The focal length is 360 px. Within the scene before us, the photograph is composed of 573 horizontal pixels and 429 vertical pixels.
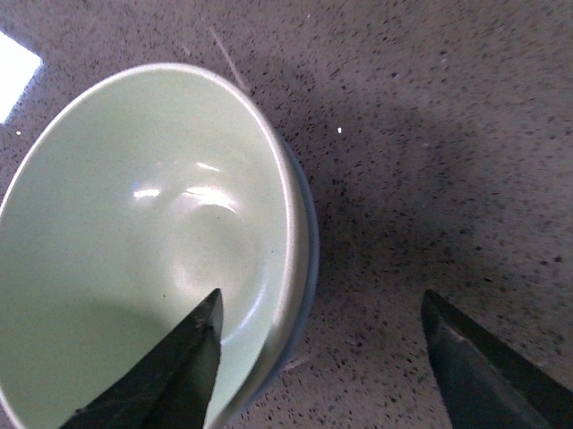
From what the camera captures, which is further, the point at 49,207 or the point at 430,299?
the point at 49,207

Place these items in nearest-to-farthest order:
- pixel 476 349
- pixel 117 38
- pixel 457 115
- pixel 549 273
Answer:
pixel 476 349, pixel 549 273, pixel 457 115, pixel 117 38

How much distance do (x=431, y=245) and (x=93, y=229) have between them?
0.160 meters

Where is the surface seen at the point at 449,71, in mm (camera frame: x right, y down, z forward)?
(79, -72, 172)

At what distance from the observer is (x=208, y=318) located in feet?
0.277

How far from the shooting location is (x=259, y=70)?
0.205 m

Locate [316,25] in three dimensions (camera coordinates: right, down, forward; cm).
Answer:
(1.7, -10.9, 20.0)

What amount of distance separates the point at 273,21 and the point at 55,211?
157 mm

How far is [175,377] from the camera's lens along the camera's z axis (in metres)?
0.067

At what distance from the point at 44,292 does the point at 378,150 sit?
167 mm

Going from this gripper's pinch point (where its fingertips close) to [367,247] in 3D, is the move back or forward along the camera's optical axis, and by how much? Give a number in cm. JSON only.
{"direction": "forward", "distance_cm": 6.7}

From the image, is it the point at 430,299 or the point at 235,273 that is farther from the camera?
the point at 235,273

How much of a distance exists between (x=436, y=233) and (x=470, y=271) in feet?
0.069

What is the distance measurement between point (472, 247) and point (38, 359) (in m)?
0.185

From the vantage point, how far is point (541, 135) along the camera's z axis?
0.154m

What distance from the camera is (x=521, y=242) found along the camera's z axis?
148 millimetres

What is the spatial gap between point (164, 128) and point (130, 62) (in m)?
0.115

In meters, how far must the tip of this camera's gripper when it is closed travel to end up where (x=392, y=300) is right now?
0.072

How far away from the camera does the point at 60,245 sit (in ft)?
0.536

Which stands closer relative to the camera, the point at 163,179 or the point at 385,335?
the point at 385,335

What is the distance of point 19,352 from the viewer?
0.452 ft

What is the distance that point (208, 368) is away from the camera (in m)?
0.085

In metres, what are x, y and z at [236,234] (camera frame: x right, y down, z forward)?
(-0.025, 0.008, 0.180)

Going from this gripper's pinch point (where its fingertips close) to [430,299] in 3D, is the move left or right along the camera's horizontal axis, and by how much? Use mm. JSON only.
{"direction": "right", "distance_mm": 31}

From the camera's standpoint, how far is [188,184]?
183 millimetres

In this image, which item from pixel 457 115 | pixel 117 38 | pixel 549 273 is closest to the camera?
pixel 549 273

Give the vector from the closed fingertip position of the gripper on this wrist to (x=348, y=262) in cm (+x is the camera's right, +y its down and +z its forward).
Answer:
(2.1, -0.2, 6.8)
